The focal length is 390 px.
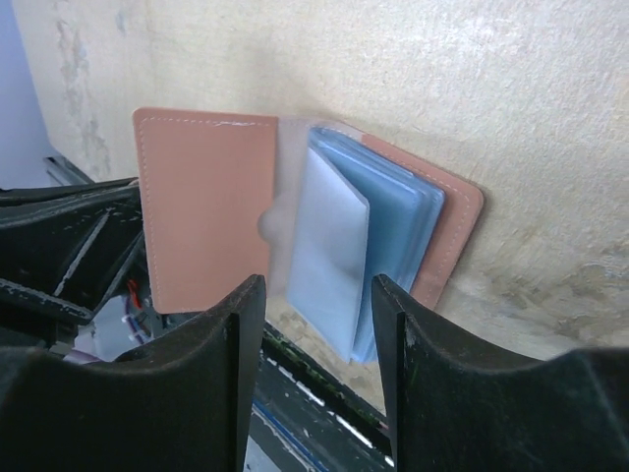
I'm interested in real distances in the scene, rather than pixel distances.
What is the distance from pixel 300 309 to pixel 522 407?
16.6cm

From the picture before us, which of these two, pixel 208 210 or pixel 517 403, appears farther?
pixel 208 210

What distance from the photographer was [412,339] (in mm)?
86

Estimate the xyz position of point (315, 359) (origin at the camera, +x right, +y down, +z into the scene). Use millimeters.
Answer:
(-3, 76, 247)

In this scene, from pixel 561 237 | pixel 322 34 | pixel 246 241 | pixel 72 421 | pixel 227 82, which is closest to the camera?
pixel 72 421

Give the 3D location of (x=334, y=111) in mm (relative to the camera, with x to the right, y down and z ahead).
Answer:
(6, -58, 173)

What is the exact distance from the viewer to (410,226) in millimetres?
142

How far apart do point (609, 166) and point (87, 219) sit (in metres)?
0.219

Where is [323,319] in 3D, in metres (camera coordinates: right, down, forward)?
(0.001, 0.038, 0.188)

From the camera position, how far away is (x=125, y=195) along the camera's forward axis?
20.1cm

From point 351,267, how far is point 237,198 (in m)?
0.063

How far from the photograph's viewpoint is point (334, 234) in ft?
0.527

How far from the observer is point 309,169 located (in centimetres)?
16.9

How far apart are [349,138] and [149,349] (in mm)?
122

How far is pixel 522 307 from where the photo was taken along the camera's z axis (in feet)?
0.459

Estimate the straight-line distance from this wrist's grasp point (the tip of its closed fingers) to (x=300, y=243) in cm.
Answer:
4.2

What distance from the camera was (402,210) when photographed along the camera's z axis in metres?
0.141

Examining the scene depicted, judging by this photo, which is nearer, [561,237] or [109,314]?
[561,237]

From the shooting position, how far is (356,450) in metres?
0.242

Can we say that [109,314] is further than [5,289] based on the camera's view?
Yes

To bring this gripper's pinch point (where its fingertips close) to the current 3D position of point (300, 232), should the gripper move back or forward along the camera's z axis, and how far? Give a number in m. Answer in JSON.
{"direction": "forward", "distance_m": 0.036}

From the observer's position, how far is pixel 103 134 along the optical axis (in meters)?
0.396

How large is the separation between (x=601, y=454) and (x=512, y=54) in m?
0.118

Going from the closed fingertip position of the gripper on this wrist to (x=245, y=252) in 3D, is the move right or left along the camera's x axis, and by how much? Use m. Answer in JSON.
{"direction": "left", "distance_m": 0.037}

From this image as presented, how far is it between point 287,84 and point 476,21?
94 millimetres

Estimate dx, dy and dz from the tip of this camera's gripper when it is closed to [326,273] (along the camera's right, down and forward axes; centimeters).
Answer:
(0.4, -0.1, 2.5)

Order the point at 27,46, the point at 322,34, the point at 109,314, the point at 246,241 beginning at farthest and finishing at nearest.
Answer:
1. the point at 109,314
2. the point at 27,46
3. the point at 246,241
4. the point at 322,34
